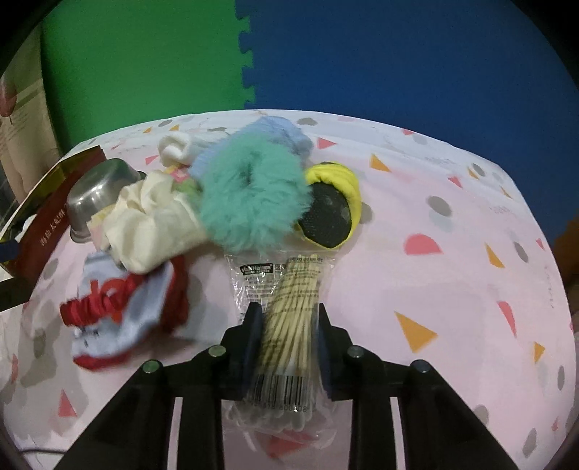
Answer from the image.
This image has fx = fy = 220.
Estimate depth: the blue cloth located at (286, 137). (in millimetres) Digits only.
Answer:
183
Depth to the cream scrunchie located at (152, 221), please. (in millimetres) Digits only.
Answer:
111
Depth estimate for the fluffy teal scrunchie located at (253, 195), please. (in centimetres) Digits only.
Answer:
13.2
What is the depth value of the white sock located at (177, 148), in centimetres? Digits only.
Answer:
17.0
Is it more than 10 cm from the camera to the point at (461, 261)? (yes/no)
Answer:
yes
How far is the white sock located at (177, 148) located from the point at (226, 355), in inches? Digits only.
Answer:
7.0
